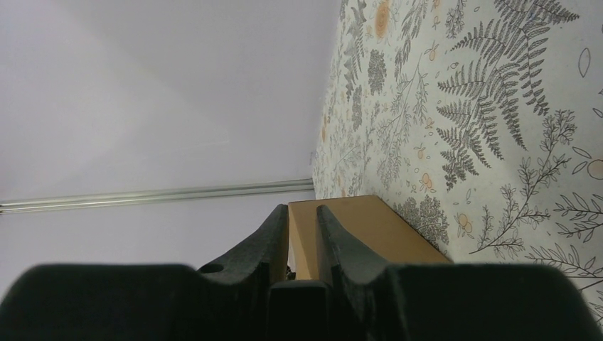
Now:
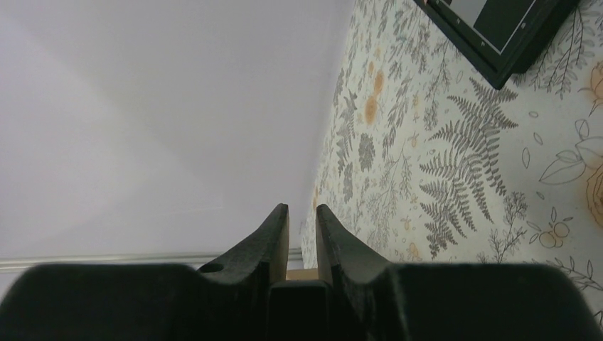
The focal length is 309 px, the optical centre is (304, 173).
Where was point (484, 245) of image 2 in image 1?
[512, 176]
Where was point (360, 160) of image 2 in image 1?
[369, 83]
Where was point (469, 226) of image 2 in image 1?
[495, 154]
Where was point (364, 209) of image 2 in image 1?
[374, 137]
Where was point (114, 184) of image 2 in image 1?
[115, 122]
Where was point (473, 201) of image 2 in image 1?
[502, 124]
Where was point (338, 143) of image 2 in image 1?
[345, 65]
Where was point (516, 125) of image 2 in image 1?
[576, 16]
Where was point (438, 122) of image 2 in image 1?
[464, 26]
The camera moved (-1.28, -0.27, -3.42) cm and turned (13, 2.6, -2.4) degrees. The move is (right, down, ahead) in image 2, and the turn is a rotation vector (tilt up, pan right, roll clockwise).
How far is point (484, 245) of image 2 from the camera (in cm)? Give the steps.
Match in image 1: (512, 176)
Lens distortion: small
Corrected for the turn = (512, 176) rotated by (-13, -2.6, 2.4) degrees = (496, 255)
Disparity in x = 496 - 484 = 12 px
Pixels from centre = 496 - 304 = 192 px
Depth = (focal length * move right - pixels from centre * move ahead) / disparity = (309 * (-1.28) - 192 * (-3.42)) / 12 = (-395.52 - (-656.64)) / 12 = 261.12 / 12 = 21.8 cm
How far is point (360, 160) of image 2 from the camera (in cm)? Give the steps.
Match in image 1: (369, 83)
Lens distortion: small
Corrected for the turn = (369, 83) rotated by (-13, -2.6, 2.4) degrees = (354, 158)
Disparity in x = 354 - 360 = -6 px, too small to triangulate
Depth: about 46.6 cm
